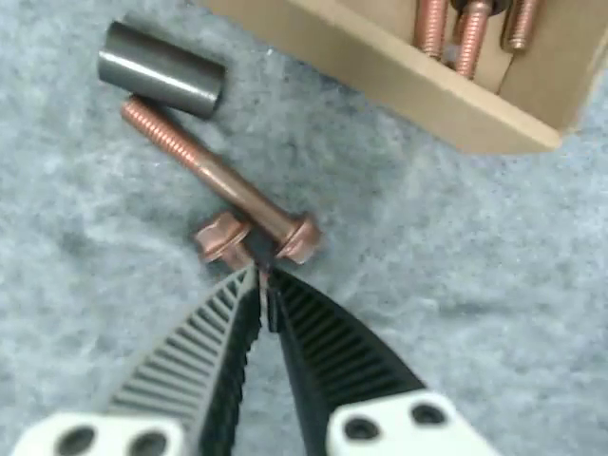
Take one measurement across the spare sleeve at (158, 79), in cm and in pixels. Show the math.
Physical span ~ 1.7 cm
Edges: (150, 99), (173, 45)
Apparent span = sqrt((173 - 150)**2 + (99 - 45)**2) = 59 px
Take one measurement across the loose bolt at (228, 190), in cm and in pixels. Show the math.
Physical span ~ 7.5 cm
Edges: (121, 115), (315, 251)
Apparent span = sqrt((315 - 121)**2 + (251 - 115)**2) = 237 px
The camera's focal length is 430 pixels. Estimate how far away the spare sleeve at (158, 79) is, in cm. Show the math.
Distance = focal length * physical span / apparent span = 430 * 1.7 / 59 = 12.4 cm
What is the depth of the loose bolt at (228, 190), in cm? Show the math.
Distance = focal length * physical span / apparent span = 430 * 7.5 / 237 = 13.6 cm
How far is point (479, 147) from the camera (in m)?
0.140
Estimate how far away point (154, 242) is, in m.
0.141
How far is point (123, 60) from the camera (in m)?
0.124
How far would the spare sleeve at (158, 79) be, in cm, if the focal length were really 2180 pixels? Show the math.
Distance = focal length * physical span / apparent span = 2180 * 1.7 / 59 = 62.8 cm
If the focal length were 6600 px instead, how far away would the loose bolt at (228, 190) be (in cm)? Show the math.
Distance = focal length * physical span / apparent span = 6600 * 7.5 / 237 = 208.9 cm
